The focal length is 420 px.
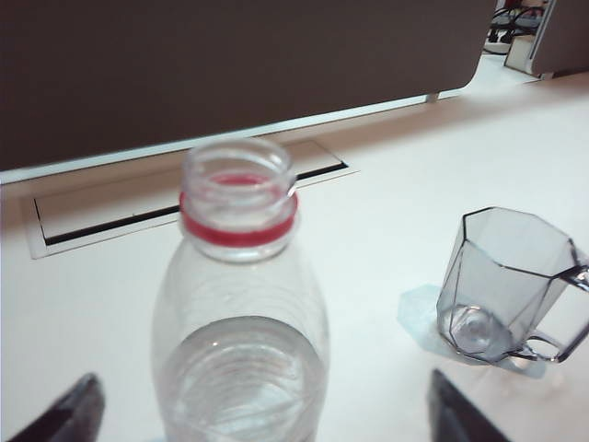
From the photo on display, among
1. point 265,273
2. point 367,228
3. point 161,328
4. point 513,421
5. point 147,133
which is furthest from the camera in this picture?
point 147,133

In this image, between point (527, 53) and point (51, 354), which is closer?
point (51, 354)

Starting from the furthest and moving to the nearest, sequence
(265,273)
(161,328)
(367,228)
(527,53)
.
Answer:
1. (527,53)
2. (367,228)
3. (265,273)
4. (161,328)

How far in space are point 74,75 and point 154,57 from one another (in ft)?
0.29

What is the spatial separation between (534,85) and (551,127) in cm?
26.3

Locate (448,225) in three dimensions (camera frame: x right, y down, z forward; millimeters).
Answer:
(171, 3, 488)

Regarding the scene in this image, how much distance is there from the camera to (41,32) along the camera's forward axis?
418 mm

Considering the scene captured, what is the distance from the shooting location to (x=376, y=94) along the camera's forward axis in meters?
0.72

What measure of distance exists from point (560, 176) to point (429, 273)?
33.1cm

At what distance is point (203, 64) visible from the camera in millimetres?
528

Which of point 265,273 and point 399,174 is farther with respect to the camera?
point 399,174

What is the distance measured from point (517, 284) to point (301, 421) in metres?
0.17

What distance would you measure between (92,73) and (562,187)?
0.61 meters

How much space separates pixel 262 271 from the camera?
0.40 m

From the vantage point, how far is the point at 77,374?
304mm

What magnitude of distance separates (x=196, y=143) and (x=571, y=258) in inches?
18.82

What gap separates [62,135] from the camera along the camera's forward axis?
1.608 feet

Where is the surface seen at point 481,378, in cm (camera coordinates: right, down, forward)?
(13.8, 12.0, 32.3)

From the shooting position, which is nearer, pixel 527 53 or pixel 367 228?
pixel 367 228

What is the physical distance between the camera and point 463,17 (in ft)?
2.33

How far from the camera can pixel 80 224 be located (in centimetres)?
44.3

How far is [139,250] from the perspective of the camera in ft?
1.36

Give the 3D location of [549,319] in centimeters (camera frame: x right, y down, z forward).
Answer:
(22.3, 8.7, 37.8)
